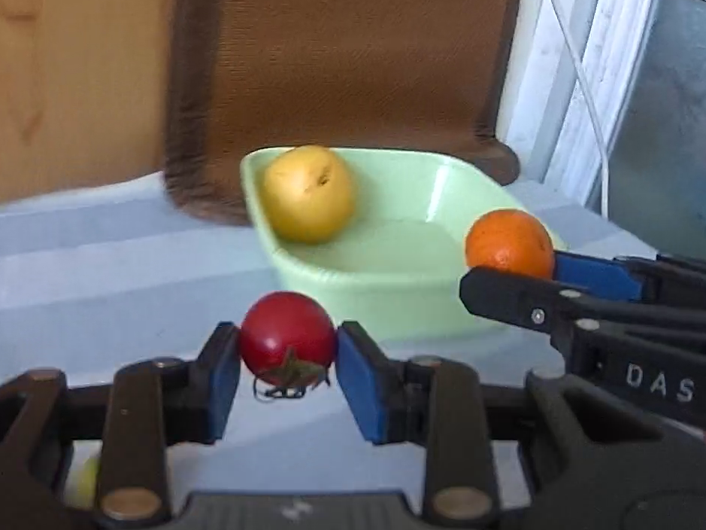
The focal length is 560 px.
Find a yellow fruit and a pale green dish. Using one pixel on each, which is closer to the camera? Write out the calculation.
Yellow fruit: at (309, 193), depth ≈ 34.9 cm
Pale green dish: at (420, 245), depth ≈ 39.5 cm
Comparison: 34.9 < 39.5
Closer to the camera: yellow fruit
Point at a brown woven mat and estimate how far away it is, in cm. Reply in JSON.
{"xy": [356, 4], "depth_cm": 44.0}
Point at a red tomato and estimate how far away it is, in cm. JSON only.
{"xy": [286, 339], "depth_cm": 14.2}
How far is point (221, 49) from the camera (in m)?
0.402
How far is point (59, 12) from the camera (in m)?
0.341
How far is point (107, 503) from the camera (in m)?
0.059
